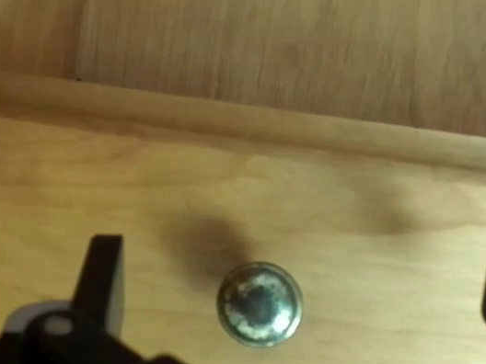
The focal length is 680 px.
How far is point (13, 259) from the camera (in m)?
0.183
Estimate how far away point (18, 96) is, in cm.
19.5
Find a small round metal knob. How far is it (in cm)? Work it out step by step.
Position in the image: (258, 301)
Opposite edges: (217, 304), (302, 304)
Size in the image = 302 − 217 = 85 px
True size ≈ 2.0 cm
Distance from the camera = focal length × true size / size in the image = 680 × 2.0 / 85 = 16.0 cm
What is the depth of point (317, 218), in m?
0.177
